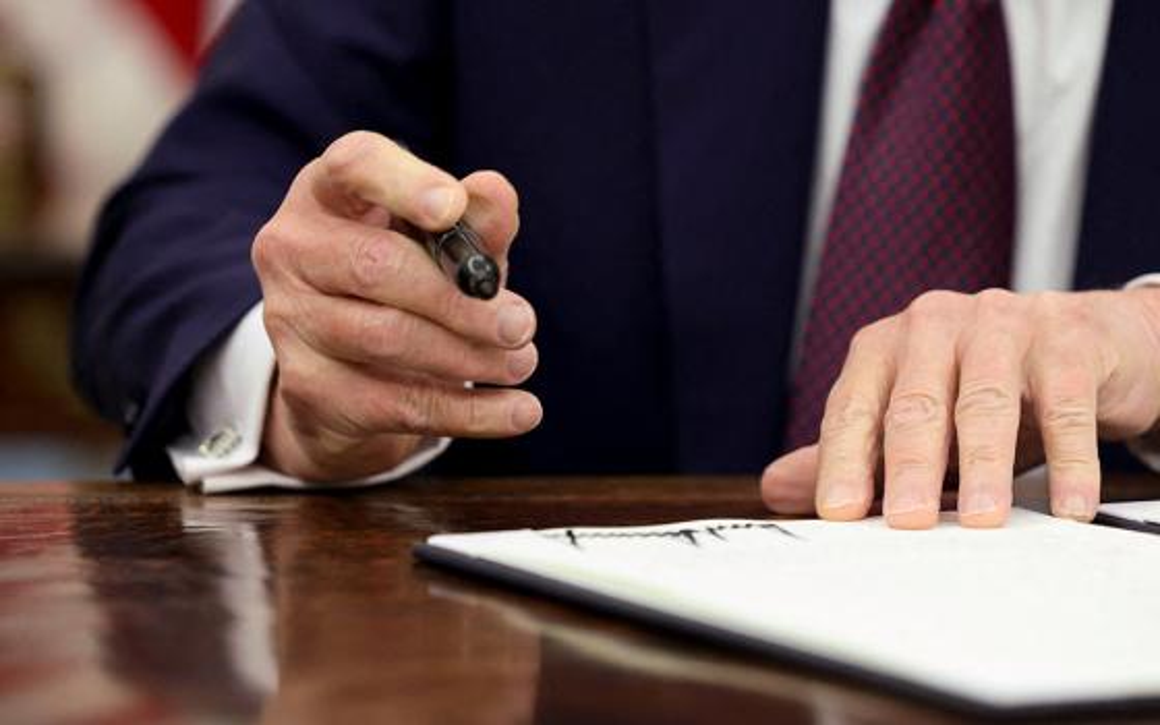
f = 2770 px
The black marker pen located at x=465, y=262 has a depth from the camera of 90 cm.
